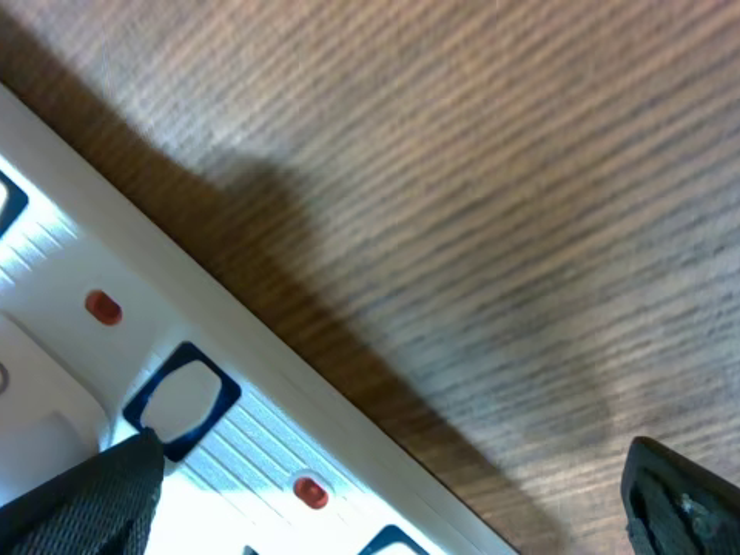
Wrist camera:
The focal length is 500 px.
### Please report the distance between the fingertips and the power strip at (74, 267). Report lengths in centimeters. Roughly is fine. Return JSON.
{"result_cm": 7}

